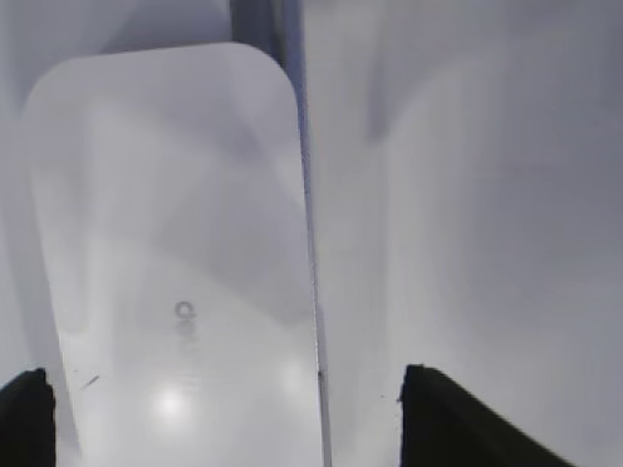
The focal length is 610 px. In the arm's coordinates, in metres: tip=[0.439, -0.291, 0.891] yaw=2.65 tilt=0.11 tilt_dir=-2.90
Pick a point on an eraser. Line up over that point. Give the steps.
Eraser: at (178, 294)
Where the gripper would land: (212, 334)
Error right in the picture: about -0.008 m
Error up in the picture: about 0.011 m
Picture right, in the arm's axes = (cos(yaw), sin(yaw)) = (cos(2.65), sin(2.65)) = (-0.882, 0.472)
Picture up, in the arm's axes = (-sin(yaw), cos(yaw)) = (-0.472, -0.882)
Move = error right * picture right + error up * picture up = -0.008 * (-0.882, 0.472) + 0.011 * (-0.472, -0.882) = (0.002, -0.013) m
Target = tip + move = (0.439, -0.291) + (0.002, -0.013) = (0.441, -0.304) m
Distance to move = sqrt(0.002^2 + (-0.013)^2) = 0.013 m
Already lined up (within 0.02 m)? 0.013 < 0.02, so yes
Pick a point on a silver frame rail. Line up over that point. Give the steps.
Silver frame rail: at (261, 23)
Where the gripper would land: (212, 334)
Error right in the picture: about 0.017 m
Error up in the picture: about 0.072 m
Picture right, in the arm's axes = (cos(yaw), sin(yaw)) = (cos(2.65), sin(2.65)) = (-0.882, 0.472)
Picture up, in the arm's axes = (-sin(yaw), cos(yaw)) = (-0.472, -0.882)
Move = error right * picture right + error up * picture up = 0.017 * (-0.882, 0.472) + 0.072 * (-0.472, -0.882) = (-0.049, -0.055) m
Target = tip + move = (0.439, -0.291) + (-0.049, -0.055) = (0.390, -0.346) m
Distance to move = sqrt((-0.049)^2 + (-0.055)^2) = 0.074 m
Already lined up (within 0.02 m)? 0.074 >= 0.02, so no
